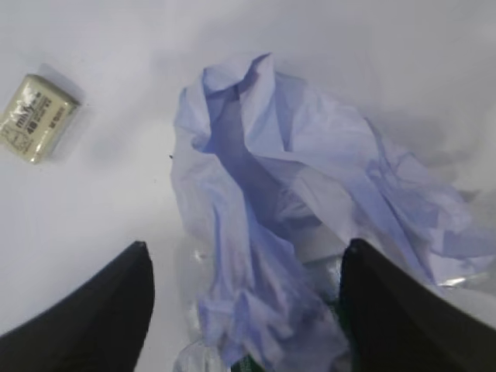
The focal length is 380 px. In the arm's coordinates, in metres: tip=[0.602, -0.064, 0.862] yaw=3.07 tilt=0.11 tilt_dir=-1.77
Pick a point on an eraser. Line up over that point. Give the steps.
Eraser: at (36, 114)
Where the gripper would land: (245, 250)
Gap right in the picture ≈ -0.087 m
Gap up in the picture ≈ 0.034 m
Picture right, in the arm's axes = (cos(yaw), sin(yaw)) = (cos(3.07), sin(3.07)) = (-0.997, 0.072)
Picture up, in the arm's axes = (-sin(yaw), cos(yaw)) = (-0.072, -0.997)
Move = gap right × picture right + gap up × picture up = -0.087 × (-0.997, 0.072) + 0.034 × (-0.072, -0.997) = (0.084, -0.040) m
Target = tip + move = (0.602, -0.064) + (0.084, -0.040) = (0.686, -0.104) m
Length of the move = √(0.084² + (-0.040)²) = 0.093 m
Lined up before the move (within 0.02 m)? 0.093 ≥ 0.02, so no
